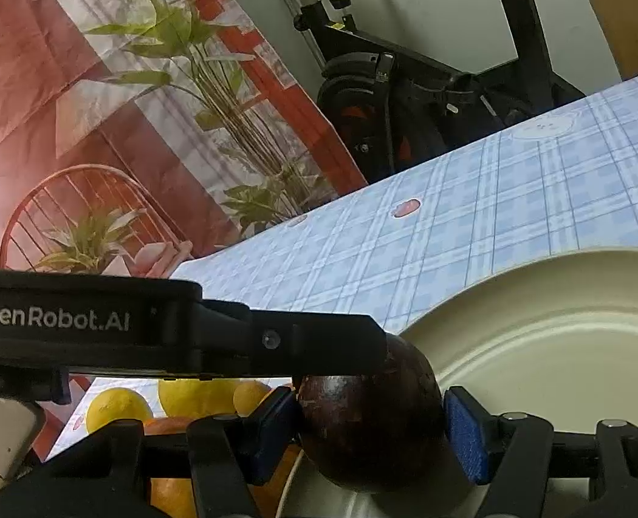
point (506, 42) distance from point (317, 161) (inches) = 24.7
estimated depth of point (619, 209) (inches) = 8.3
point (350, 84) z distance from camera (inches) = 46.4
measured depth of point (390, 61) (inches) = 41.6
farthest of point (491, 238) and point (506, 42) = point (506, 42)
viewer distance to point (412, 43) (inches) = 51.2
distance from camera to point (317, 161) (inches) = 48.3
